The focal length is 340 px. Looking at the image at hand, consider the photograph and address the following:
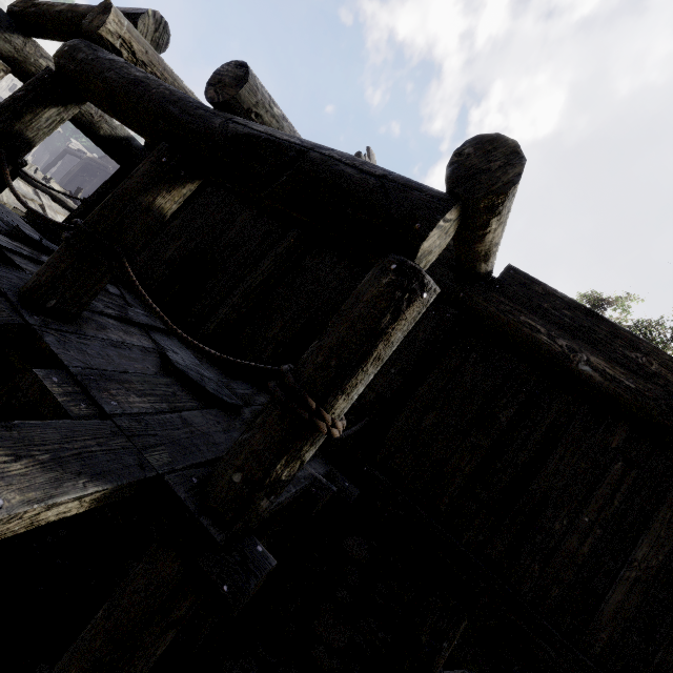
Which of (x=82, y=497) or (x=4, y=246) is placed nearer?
(x=82, y=497)

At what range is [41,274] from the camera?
263 centimetres

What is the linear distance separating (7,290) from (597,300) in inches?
749

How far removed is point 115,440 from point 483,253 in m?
3.13

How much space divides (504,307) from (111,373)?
3.84m

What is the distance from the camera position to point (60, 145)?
158 feet

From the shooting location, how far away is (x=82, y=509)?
1.54 metres

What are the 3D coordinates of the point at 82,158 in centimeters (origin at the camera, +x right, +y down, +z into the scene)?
(-2526, -1773, 3347)

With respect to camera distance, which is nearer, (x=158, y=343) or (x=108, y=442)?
(x=108, y=442)

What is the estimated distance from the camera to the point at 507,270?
13.1 feet

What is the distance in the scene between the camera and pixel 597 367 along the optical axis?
3477mm

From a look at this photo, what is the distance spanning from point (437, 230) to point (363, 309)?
65 centimetres

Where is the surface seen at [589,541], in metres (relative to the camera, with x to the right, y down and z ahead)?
(2.40, 1.94, 3.19)

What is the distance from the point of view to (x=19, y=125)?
3.52m

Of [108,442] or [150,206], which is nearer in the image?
[108,442]

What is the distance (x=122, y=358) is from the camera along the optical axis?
2.82 m

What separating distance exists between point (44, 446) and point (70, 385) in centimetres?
67

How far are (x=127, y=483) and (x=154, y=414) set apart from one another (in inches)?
27.7

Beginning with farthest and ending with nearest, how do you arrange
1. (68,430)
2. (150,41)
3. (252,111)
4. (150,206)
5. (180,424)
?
(150,41)
(252,111)
(150,206)
(180,424)
(68,430)

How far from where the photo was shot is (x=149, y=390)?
8.55ft

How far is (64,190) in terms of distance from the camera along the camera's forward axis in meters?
19.6

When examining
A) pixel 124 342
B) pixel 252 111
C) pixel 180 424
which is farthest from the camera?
pixel 124 342

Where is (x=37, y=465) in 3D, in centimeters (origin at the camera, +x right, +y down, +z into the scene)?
(-129, 56, 145)
